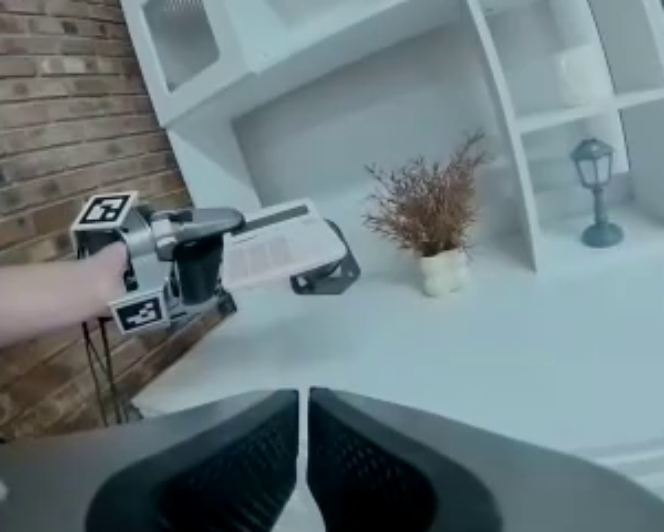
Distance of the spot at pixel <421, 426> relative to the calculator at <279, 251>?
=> 26.6 cm
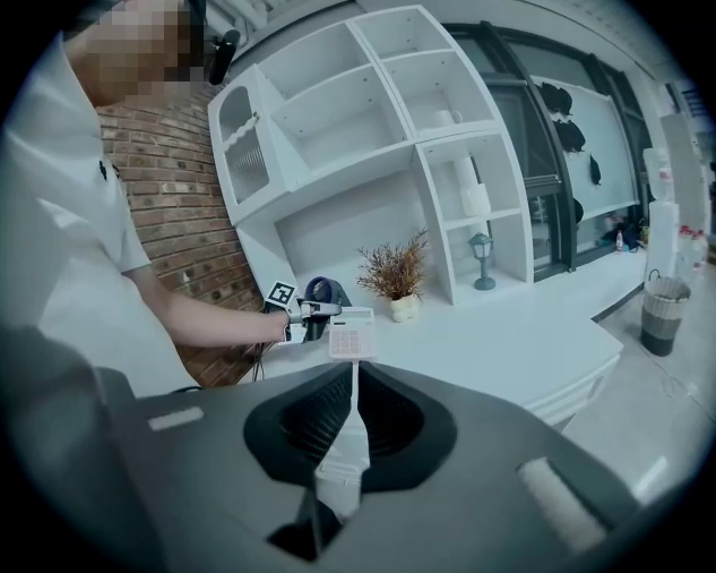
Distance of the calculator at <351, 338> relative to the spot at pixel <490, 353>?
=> 31.8 cm
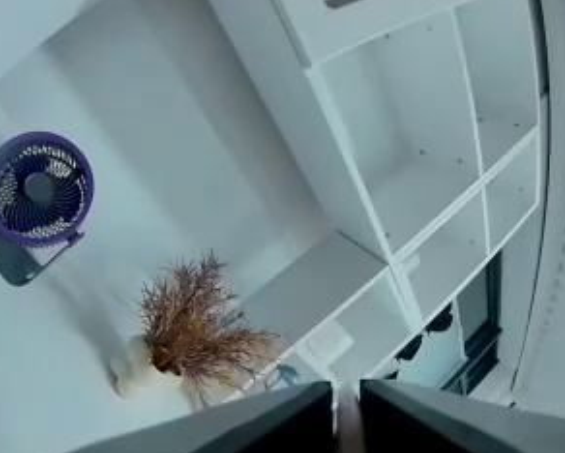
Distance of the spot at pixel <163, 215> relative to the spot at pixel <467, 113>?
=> 70.8 cm
